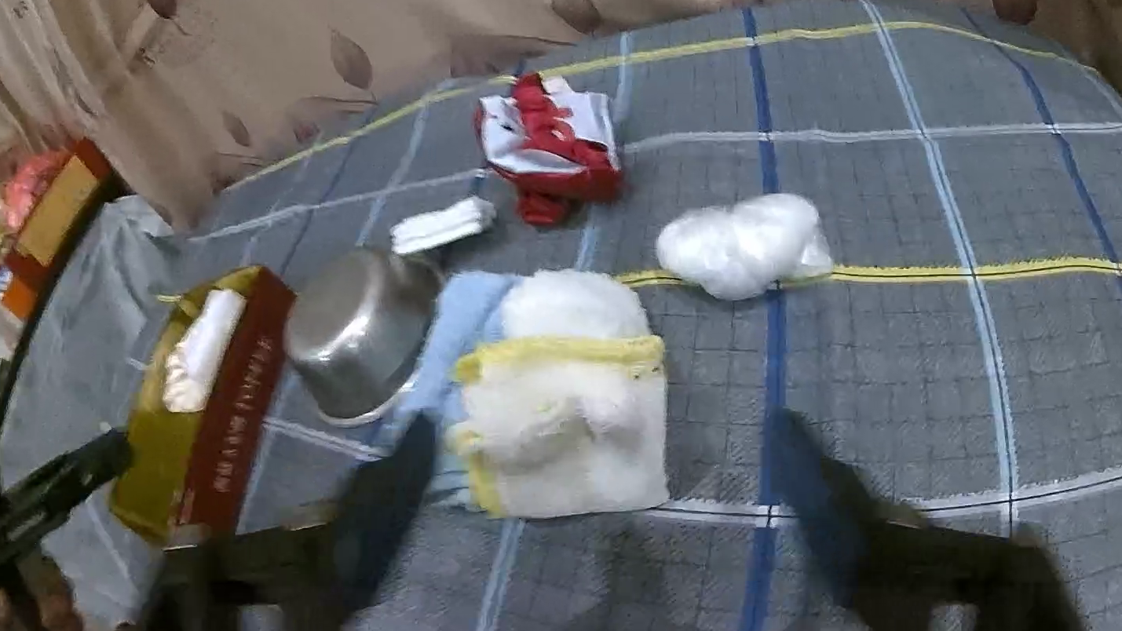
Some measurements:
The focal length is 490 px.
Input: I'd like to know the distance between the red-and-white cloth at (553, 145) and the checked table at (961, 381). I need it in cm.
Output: ~24.6 cm
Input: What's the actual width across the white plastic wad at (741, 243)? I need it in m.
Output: 0.041 m wide.
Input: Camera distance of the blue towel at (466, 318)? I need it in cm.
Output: Looks like 21.7 cm.
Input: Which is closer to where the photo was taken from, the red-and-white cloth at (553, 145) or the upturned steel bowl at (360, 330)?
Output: The upturned steel bowl is closest.
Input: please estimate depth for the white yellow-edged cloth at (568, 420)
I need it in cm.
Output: I'd estimate 16.3 cm.
